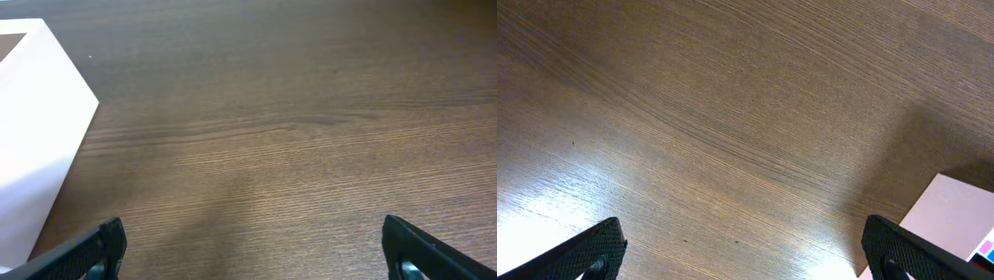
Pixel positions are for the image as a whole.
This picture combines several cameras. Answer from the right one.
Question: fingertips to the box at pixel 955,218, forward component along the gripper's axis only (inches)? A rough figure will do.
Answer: 6 inches forward.

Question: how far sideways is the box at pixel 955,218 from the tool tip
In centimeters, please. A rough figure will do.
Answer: Something like 23 centimeters to the right.

